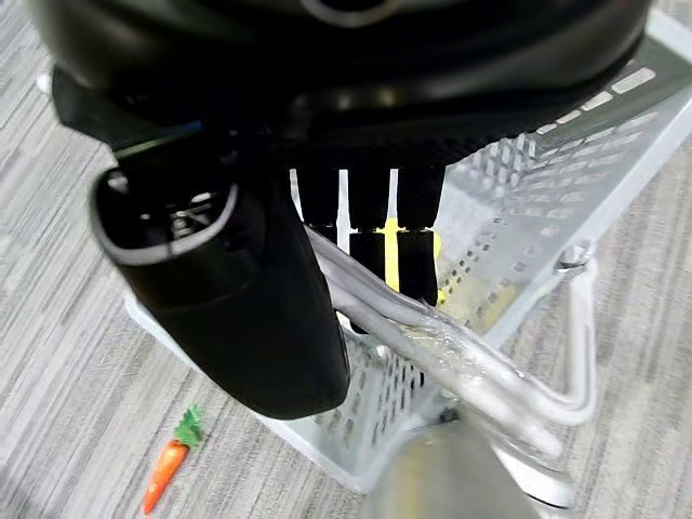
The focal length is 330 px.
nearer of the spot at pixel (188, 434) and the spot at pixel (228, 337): The spot at pixel (228, 337).
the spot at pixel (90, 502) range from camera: 25 in.
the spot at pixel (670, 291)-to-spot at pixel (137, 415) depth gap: 5 in.
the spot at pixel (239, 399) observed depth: 3 in.
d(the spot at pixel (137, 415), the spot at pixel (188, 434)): 5 in.
